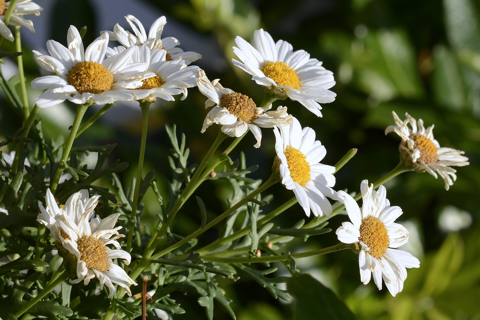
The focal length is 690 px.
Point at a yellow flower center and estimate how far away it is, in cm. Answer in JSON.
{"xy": [90, 78], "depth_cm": 23.7}
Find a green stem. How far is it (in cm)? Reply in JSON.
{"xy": [138, 176], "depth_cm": 26.4}
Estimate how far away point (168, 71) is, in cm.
25.6
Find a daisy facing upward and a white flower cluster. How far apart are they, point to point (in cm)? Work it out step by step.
Daisy facing upward: pixel (377, 238), depth ≈ 25.9 cm
White flower cluster: pixel (115, 67), depth ≈ 24.3 cm
Difference in the image plane ≈ 11.4 cm
Depth difference = 25.9 - 24.3 = 1.6 cm
Straight-line distance = sqrt(difference in the image plane^2 + depth difference^2) = sqrt(11.4^2 + 1.6^2) = 11.5 cm
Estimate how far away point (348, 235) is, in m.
0.25
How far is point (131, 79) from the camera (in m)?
0.24
